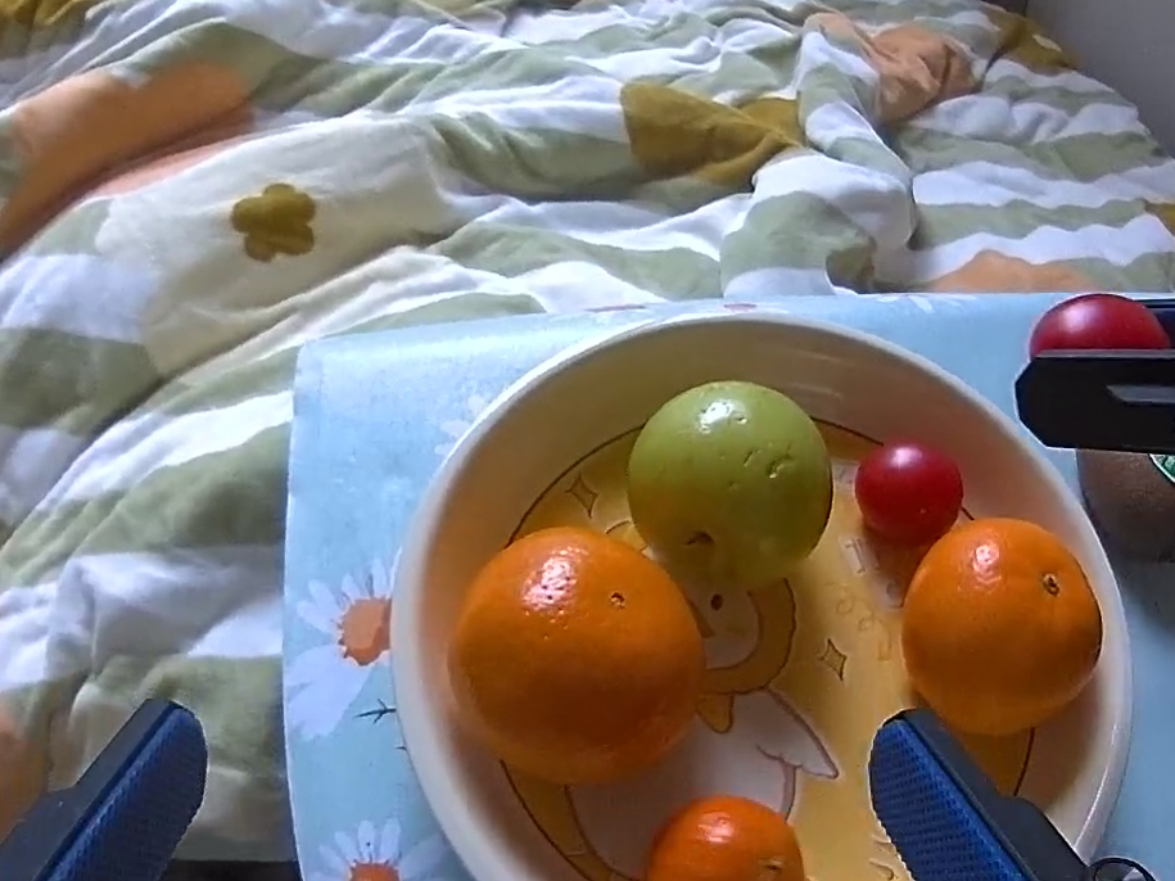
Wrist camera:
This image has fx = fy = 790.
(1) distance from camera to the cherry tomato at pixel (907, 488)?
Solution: It's 8.2 in away.
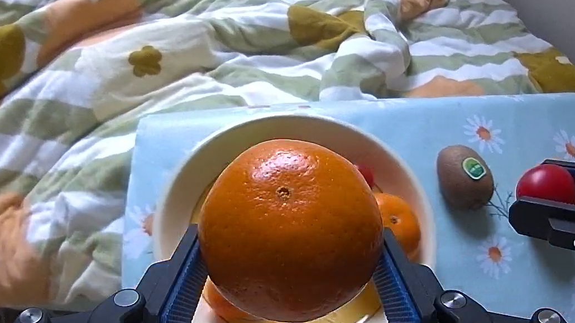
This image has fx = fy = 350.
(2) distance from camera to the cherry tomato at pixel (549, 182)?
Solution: It's 5.0 in away.
